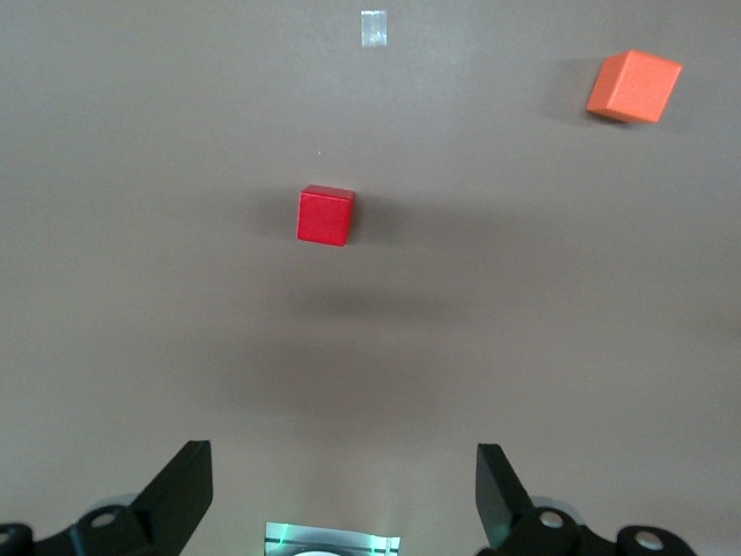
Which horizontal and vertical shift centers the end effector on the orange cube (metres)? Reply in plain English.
Jog 0.238 metres right and 0.214 metres up.
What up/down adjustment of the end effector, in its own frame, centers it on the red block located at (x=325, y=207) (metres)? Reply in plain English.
You need 0.111 metres up.
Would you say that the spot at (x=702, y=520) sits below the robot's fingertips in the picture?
Yes.
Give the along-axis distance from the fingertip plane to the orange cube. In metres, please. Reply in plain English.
0.247 metres forward.
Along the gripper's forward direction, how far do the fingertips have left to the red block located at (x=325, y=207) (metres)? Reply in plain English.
0.282 metres.
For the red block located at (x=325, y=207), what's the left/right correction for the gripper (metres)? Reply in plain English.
Something like 0.037 metres left.
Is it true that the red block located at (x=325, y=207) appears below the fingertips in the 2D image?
No.
